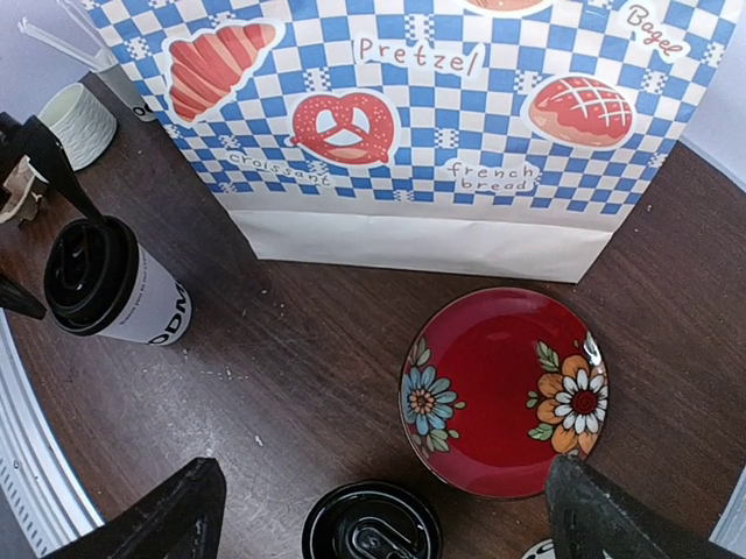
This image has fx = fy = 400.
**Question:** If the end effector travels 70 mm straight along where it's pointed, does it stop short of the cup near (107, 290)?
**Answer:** yes

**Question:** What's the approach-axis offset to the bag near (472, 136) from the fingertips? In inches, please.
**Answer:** 5.1 in

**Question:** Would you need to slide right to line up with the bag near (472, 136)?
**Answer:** yes

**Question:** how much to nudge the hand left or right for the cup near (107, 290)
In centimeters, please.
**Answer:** left: 18.1 cm

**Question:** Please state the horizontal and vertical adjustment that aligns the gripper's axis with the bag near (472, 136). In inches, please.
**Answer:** right: 1.7 in, then up: 3.0 in

